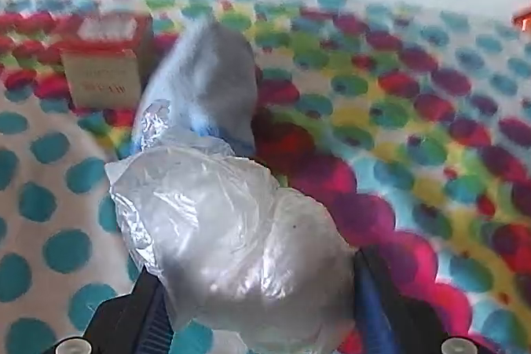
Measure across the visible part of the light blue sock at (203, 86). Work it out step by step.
True size: about 6.1 cm
Opposite edges: (146, 84), (258, 88)
Apparent size = sqrt((258 - 146)^2 + (88 - 84)^2) = 112 px
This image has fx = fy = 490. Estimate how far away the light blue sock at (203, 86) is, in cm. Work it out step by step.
Distance from the camera = focal length * true size / apparent size = 490 * 6.1 / 112 = 26.7 cm
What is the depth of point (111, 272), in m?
0.21
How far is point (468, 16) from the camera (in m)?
0.39
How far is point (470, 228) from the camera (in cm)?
23.4
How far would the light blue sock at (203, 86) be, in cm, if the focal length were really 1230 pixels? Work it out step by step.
Distance from the camera = focal length * true size / apparent size = 1230 * 6.1 / 112 = 67.0 cm
